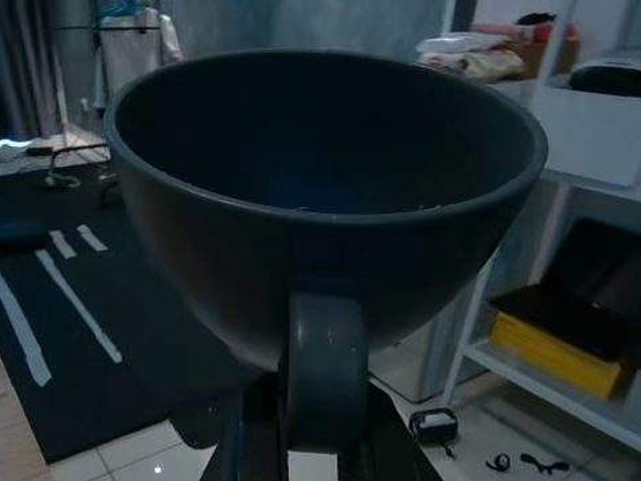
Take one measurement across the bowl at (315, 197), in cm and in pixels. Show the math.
Physical size ≈ 7.6 cm
Opposite edges: (138, 232), (547, 153)
Size in the image = √((547 - 138)² + (232 - 153)²) = 417 px
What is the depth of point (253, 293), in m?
0.09
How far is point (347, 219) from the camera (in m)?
0.08
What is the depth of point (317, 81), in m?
0.15
